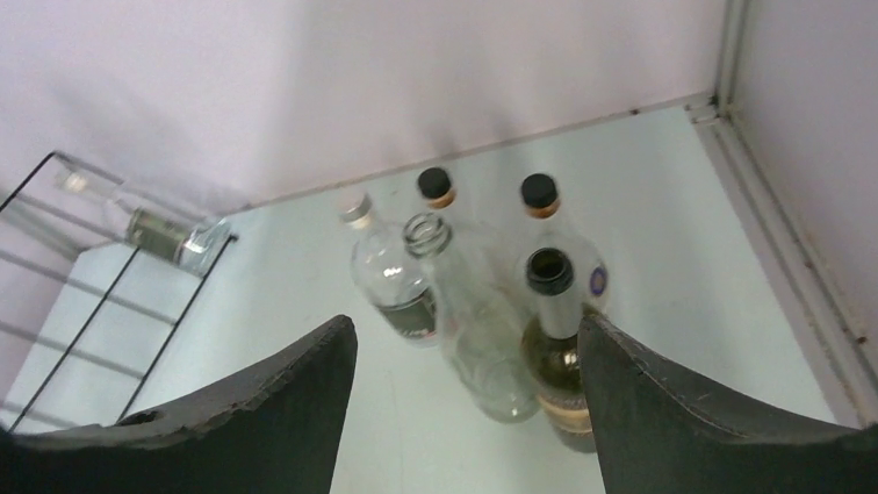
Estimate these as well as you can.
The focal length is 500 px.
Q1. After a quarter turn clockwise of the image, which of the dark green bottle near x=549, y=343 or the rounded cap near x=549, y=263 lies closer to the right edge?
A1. the rounded cap

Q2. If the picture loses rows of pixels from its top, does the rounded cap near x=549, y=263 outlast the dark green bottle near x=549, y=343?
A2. no

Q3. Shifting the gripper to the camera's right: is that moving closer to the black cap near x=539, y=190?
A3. yes

